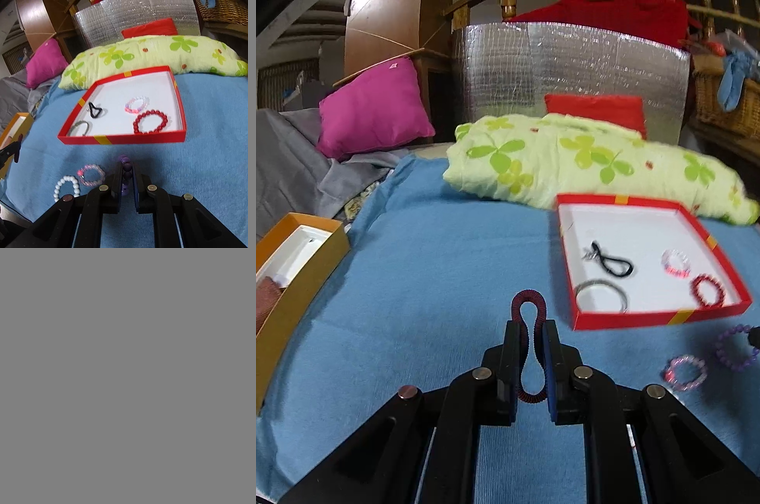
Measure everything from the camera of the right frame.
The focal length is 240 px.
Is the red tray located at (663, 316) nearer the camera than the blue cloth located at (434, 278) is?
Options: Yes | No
Yes
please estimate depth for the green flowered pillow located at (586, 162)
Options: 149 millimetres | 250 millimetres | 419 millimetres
419 millimetres
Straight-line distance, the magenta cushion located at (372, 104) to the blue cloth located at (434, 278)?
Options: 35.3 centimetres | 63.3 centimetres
63.3 centimetres
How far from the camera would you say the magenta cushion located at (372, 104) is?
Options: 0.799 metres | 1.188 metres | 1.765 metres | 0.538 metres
0.538 metres
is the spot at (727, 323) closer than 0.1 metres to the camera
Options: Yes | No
No
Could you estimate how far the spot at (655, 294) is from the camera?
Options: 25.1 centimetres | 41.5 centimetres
25.1 centimetres
